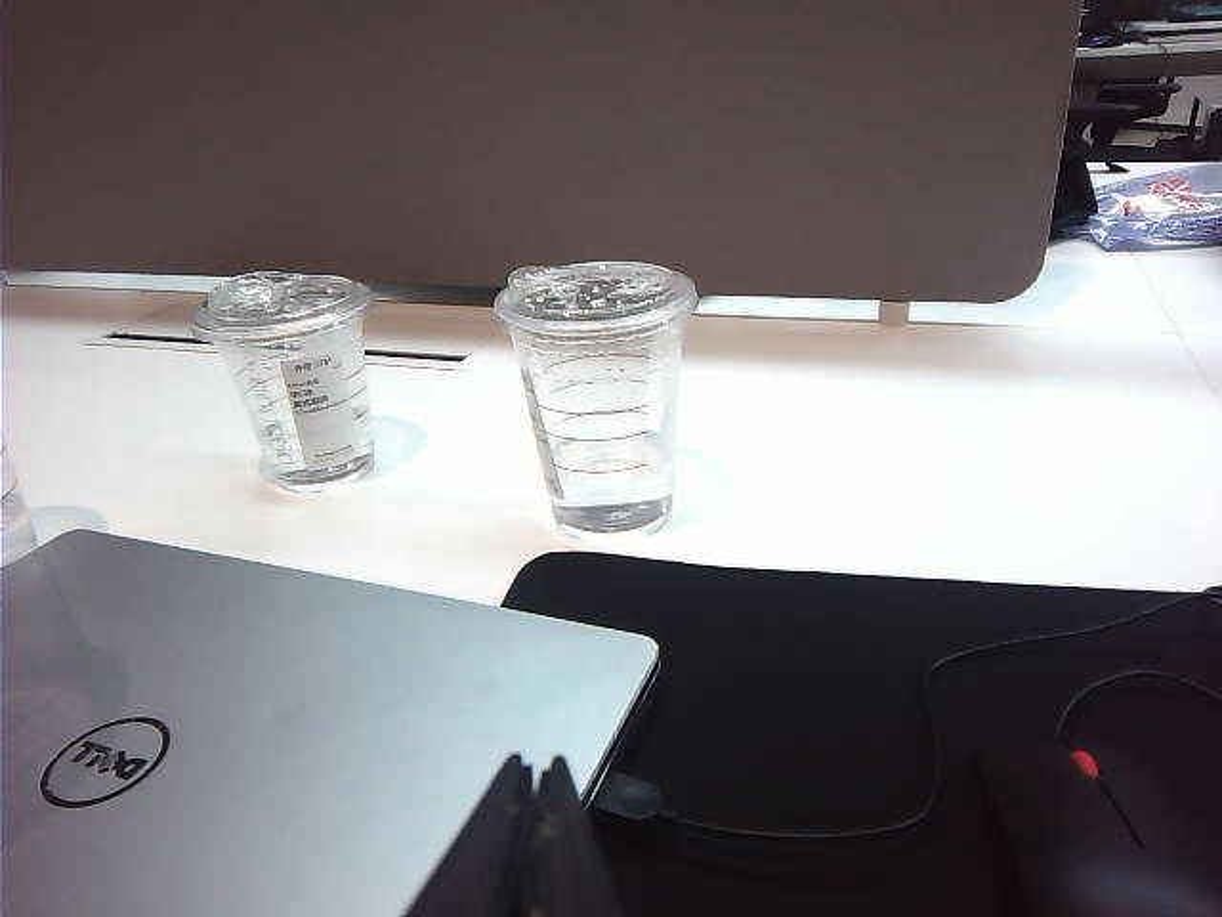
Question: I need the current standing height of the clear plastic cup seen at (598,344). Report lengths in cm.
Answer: I'd say 12.6 centimeters.

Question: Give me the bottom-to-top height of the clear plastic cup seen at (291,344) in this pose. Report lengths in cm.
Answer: Its top is 11.0 centimeters up.

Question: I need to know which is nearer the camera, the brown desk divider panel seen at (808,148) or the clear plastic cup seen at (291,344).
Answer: The clear plastic cup.

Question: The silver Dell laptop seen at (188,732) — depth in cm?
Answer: That's 30.3 centimeters.

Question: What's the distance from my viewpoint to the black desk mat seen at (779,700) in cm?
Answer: 32.5 centimeters, roughly.

